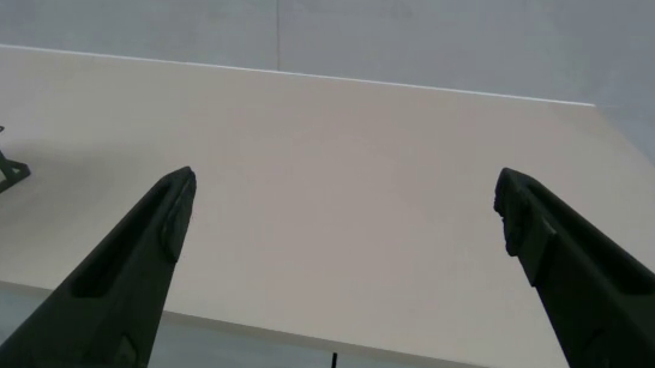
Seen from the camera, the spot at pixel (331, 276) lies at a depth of 35 centimeters.
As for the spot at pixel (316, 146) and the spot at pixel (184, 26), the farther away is the spot at pixel (184, 26).
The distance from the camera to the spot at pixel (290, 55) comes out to 78 centimeters.
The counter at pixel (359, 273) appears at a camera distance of 35 centimeters.
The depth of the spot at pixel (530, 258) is 10 centimeters.
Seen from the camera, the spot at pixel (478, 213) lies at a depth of 43 centimeters.
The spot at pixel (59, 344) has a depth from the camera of 6 centimeters.
